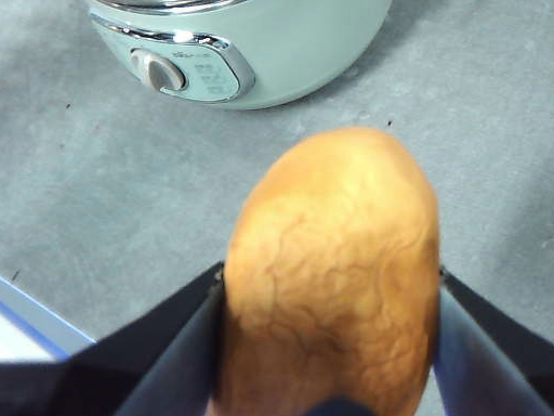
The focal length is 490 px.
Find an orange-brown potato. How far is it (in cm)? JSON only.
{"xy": [332, 278], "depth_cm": 9.5}
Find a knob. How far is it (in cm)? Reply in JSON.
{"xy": [155, 69], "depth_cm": 34.3}
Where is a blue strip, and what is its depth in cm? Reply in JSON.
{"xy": [54, 349], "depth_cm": 37.4}
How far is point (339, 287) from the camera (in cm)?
9.5
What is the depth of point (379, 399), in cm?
9.4
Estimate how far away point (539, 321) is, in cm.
32.0
